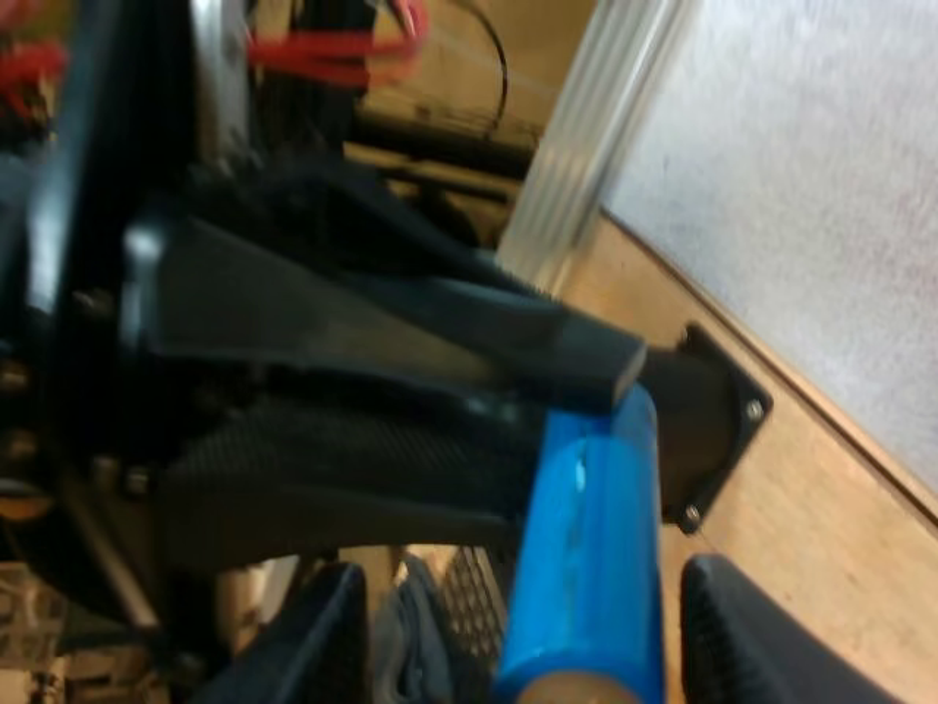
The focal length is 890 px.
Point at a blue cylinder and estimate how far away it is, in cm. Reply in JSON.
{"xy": [584, 615], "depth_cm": 9.5}
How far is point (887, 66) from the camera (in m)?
0.404
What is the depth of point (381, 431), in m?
0.167
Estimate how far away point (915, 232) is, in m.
0.382
